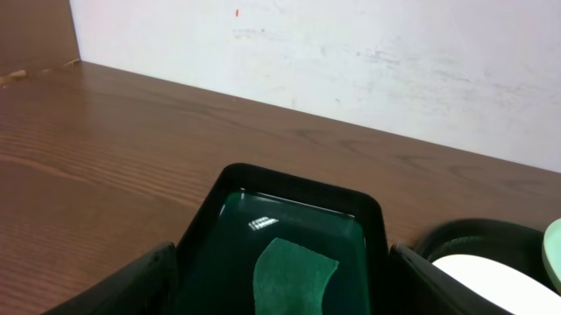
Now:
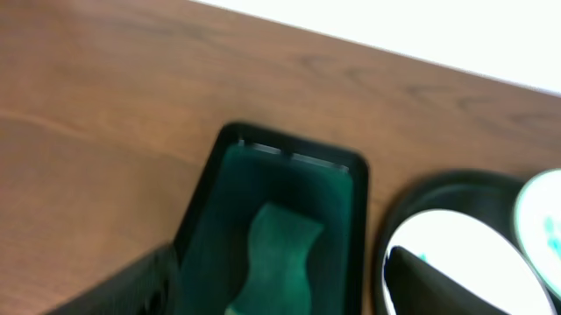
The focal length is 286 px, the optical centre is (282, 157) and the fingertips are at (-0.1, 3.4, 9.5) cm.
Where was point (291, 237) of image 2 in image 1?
[305, 272]
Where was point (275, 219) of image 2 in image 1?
[285, 251]
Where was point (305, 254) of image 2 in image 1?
[321, 292]
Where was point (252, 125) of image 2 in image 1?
[254, 166]
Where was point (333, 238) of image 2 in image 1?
[349, 286]
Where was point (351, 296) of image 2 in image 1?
out of view
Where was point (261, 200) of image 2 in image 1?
[267, 240]
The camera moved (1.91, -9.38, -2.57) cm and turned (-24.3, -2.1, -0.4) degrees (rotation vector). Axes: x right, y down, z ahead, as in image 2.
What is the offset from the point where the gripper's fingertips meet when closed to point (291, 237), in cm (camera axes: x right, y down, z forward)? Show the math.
Same point in image 1: (305, 272)
Lens distortion: small
Without the rotation = (305, 272) rotated by (24.3, 2.1, 0.4) degrees = (313, 145)
Disparity in y = 145 - 237 = -92 px
Pixels from centre = 145 - 157 = -12 px
Depth = (focal length · move down - pixels from centre · move ahead) / disparity = (286 · (-9.38) - (-12) · (-2.57)) / (-92) = (-2682.68 - 30.84) / (-92) = -2713.52 / (-92) = 29.5 cm
Right of the camera = (x - centre x) · depth / focal length = (291 - 282) · 29.5 / 286 = 0.9 cm
Down from the camera = (y - centre y) · depth / focal length = (237 - 157) · 29.5 / 286 = 8.3 cm
Offset = (right, down, depth) - fingertips = (0.9, 8.3, 29.5) - (-0.1, 3.4, 9.5) = (1.0, 4.9, 20.0) cm
If I closed now, would that point be between the fingertips? no
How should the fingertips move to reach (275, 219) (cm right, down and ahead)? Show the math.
Same point in image 1: (285, 251)
Lens distortion: small
Without the rotation = (285, 251) rotated by (24.3, 2.1, 0.4) degrees = (295, 126)
Disparity in y = 126 - 219 = -93 px
Pixels from centre = 126 - 157 = -31 px
Depth = (focal length · move down - pixels from centre · move ahead) / disparity = (286 · (-9.38) - (-31) · (-2.57)) / (-93) = (-2682.68 - 79.67) / (-93) = -2762.35 / (-93) = 29.7 cm
Right of the camera = (x - centre x) · depth / focal length = (275 - 282) · 29.7 / 286 = -0.7 cm
Down from the camera = (y - centre y) · depth / focal length = (219 - 157) · 29.7 / 286 = 6.4 cm
Offset = (right, down, depth) - fingertips = (-0.7, 6.4, 29.7) - (-0.1, 3.4, 9.5) = (-0.6, 3.0, 20.2) cm
If I closed now, would that point be between the fingertips? no
